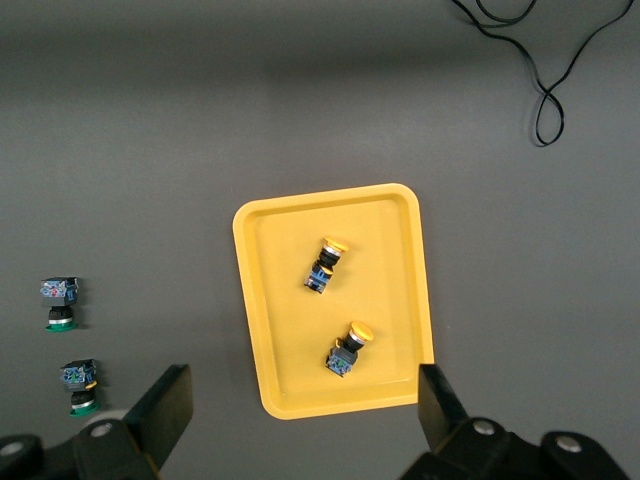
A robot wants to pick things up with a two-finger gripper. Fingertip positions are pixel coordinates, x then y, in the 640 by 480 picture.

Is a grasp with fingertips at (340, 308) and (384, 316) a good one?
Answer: No

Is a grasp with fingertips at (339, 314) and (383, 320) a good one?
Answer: No

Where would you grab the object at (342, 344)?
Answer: [[330, 335], [363, 354]]

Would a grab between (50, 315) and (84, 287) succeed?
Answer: Yes

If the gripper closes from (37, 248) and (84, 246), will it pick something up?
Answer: No

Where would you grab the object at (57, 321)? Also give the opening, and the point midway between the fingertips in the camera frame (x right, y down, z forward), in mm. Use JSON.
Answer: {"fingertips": [[37, 300], [90, 301]], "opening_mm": 82, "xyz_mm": [-396, 91, 586]}

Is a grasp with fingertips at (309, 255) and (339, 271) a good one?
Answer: Yes

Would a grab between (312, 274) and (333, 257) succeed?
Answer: No

